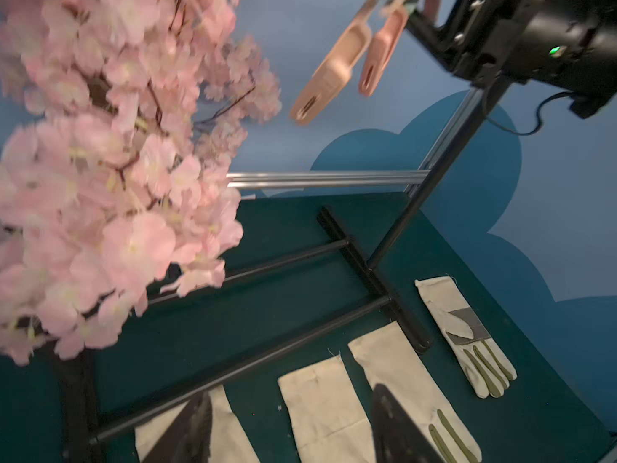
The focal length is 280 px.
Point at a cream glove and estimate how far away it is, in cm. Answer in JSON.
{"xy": [327, 414], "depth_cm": 44.6}
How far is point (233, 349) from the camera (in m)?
0.477
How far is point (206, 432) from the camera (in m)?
0.063
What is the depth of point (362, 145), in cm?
78.4
